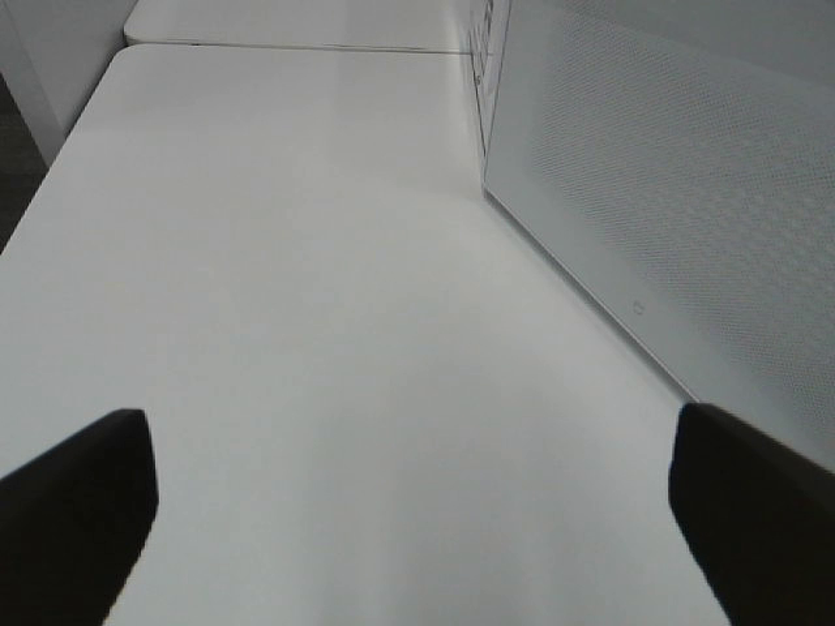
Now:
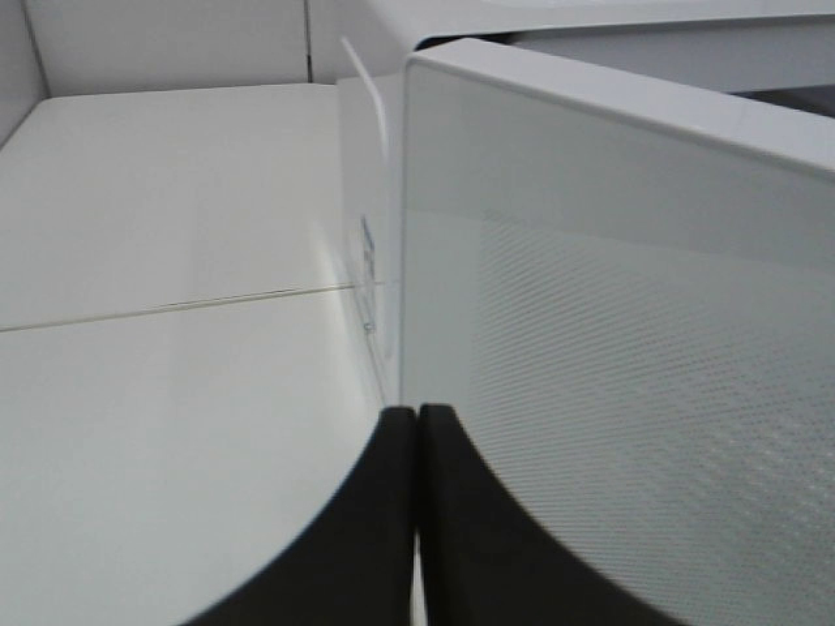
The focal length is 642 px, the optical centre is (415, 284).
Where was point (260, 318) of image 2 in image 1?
[398, 66]
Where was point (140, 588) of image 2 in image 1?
[318, 203]
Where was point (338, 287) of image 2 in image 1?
[460, 52]
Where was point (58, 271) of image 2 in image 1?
[250, 9]
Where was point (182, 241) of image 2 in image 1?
out of view
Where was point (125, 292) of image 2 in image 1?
[300, 32]
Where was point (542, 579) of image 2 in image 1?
on the gripper
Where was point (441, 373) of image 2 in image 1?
[525, 84]
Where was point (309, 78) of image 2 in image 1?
out of view
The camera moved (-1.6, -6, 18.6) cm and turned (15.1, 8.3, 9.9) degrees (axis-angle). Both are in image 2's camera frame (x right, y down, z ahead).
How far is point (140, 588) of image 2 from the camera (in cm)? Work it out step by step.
Match in image 1: (318, 203)
Lens distortion: small
Without the rotation = (318, 203) rotated by (-15.1, -8.3, -9.9) degrees = (221, 400)
Parallax in y = 400 − 588 = -188 px
Pixels from centre = 400 − 284 = 116 px
Depth = (focal length × move down − pixels from centre × move ahead) ÷ parallax = (642 × (-6) − 116 × 18.6) ÷ (-188) = (-3852 − 2157.6) ÷ (-188) = -6009.6 ÷ (-188) = 32.0 cm
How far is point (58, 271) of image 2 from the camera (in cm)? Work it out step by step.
Match in image 1: (250, 9)
Lens distortion: small
Without the rotation = (250, 9) rotated by (-15.1, -8.3, -9.9) degrees = (131, 222)
Parallax in x = 131 − 58 = 73 px
Pixels from centre = 131 − 415 = -284 px
Depth = (focal length × move right − pixels from centre × move ahead) ÷ parallax = (642 × (-1.6) − (-284) × 18.6) ÷ 73 = (-1027.2 − (-5282.4)) ÷ 73 = 4255.2 ÷ 73 = 58.3 cm
